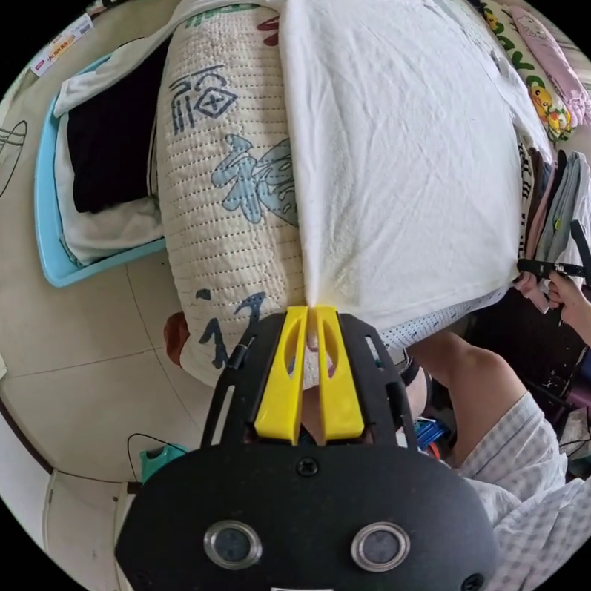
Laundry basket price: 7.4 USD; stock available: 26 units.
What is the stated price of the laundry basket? 7.4 USD
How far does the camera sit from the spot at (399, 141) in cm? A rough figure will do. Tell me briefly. Looks like 17 cm.
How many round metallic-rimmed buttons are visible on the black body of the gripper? Two buttons
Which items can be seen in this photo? The photo shows a gripper with yellow jaws, a white cloth, a quilted cover with blue patterns, a light blue bin holding fabric, folded clothes, and a person's legs and hand.
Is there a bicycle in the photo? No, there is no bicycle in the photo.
